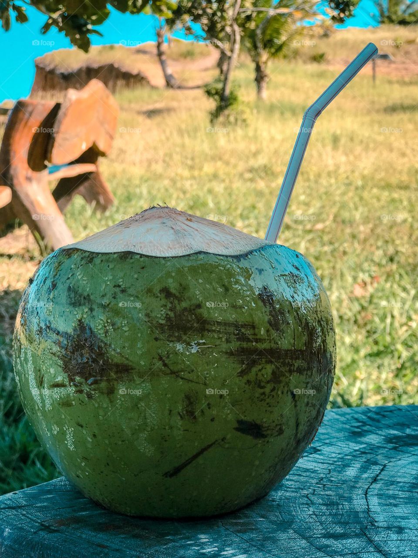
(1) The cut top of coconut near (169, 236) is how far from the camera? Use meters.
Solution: 0.496
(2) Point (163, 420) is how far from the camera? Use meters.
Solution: 0.468
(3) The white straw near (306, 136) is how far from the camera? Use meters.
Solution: 0.547
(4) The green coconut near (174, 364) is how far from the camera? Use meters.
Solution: 0.464
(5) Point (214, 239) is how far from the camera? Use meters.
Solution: 0.499
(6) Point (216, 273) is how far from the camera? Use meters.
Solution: 0.480
